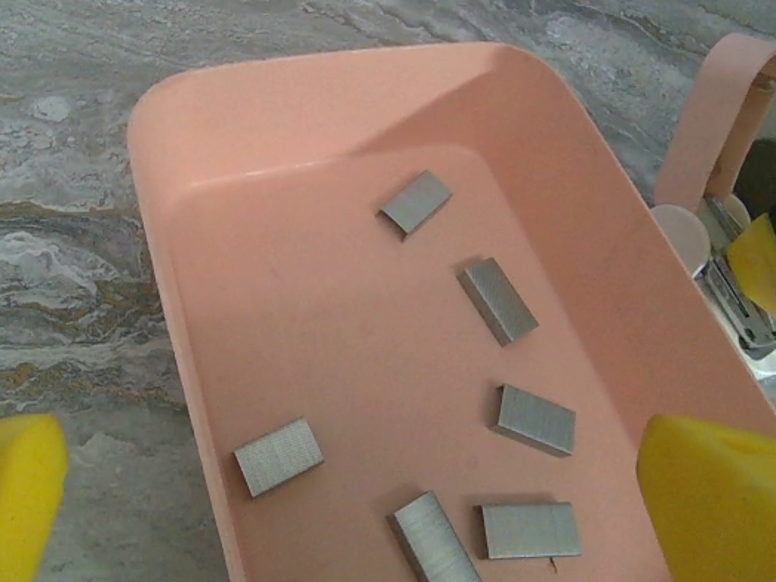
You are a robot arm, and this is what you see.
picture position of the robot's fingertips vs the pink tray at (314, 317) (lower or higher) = lower
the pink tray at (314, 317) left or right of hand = left
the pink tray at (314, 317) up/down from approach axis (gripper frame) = down: 0.9 inches
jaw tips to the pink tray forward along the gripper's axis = 2.8 inches
